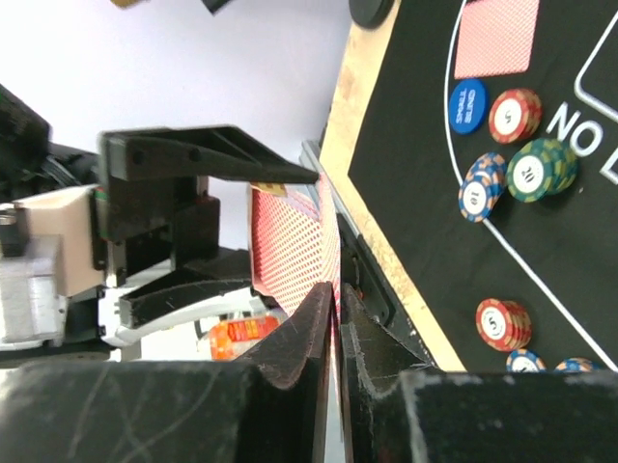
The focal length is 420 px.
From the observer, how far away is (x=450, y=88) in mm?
401

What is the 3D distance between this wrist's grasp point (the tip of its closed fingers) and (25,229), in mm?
153

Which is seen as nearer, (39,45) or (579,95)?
(579,95)

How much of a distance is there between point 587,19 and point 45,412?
350mm

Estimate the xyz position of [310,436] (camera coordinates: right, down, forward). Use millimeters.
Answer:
(0, 26, 52)

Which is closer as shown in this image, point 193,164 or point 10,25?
point 193,164

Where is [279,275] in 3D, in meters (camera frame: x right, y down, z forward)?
(-0.016, 0.025, 0.237)

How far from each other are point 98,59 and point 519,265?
1.957 ft

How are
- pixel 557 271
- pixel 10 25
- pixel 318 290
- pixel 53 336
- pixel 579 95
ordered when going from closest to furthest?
pixel 318 290 → pixel 53 336 → pixel 579 95 → pixel 557 271 → pixel 10 25

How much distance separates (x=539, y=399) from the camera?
31 mm

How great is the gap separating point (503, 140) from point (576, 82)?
64 millimetres

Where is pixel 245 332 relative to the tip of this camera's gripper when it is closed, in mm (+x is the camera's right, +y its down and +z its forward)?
(-140, 186, 747)

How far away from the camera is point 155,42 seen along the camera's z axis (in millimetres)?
603

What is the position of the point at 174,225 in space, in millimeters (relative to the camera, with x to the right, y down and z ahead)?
(-88, -4, 281)

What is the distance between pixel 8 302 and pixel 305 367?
179 millimetres

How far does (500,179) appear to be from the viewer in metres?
0.332

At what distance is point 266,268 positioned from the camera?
255 millimetres

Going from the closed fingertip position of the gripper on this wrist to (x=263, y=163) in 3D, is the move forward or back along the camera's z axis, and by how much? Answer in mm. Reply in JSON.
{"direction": "forward", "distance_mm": 123}

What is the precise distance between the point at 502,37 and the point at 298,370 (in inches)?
14.23

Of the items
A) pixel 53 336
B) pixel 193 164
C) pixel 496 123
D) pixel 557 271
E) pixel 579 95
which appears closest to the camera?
pixel 53 336

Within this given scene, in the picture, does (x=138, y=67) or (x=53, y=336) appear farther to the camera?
(x=138, y=67)

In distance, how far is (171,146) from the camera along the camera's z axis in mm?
233

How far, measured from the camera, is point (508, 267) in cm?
34.2

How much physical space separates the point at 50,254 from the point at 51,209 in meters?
0.027

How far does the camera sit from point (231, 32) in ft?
2.039

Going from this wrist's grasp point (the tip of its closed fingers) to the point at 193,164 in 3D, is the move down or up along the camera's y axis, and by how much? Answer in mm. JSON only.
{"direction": "up", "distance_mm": 66}

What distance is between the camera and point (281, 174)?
0.859ft
